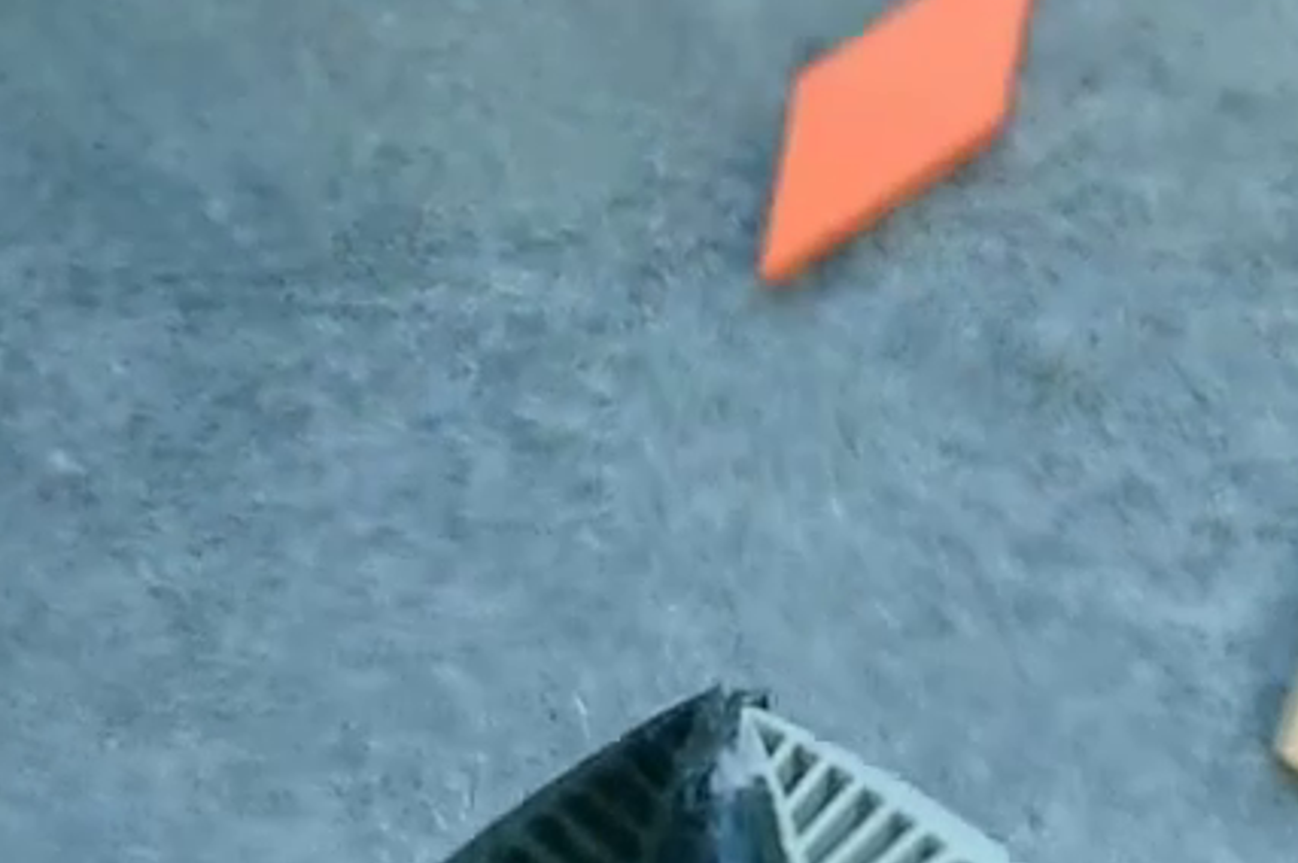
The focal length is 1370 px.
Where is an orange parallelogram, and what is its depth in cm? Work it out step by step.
Pixel: (907, 92)
Edges: (859, 38), (949, 168)
Span in the image = √((949 − 859)² + (168 − 38)²) = 158 px
True span ≈ 2.7 cm
Depth = focal length × true span ÷ span in the image = 1370 × 2.7 ÷ 158 = 23.4 cm
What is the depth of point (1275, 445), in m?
0.232
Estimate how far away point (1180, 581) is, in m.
0.233
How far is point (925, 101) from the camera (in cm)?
23.0
